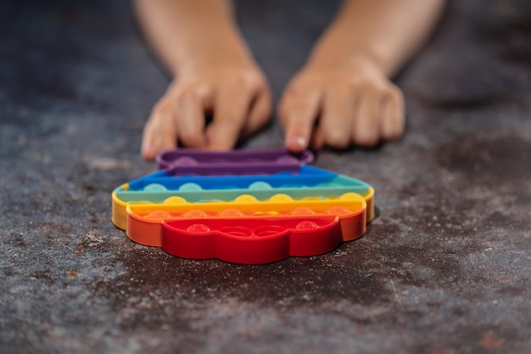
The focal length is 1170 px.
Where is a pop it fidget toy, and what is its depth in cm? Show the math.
Location: (242, 207)
Opposite edges: (112, 205), (371, 207)
Size in the image = √((371 − 112)² + (207 − 205)²) = 259 px
Physical size ≈ 12.5 cm
Distance from the camera = focal length × physical size / size in the image = 1170 × 12.5 / 259 = 56.5 cm
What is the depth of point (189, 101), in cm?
67.4
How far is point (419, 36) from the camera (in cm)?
82.3
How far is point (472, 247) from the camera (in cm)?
55.5
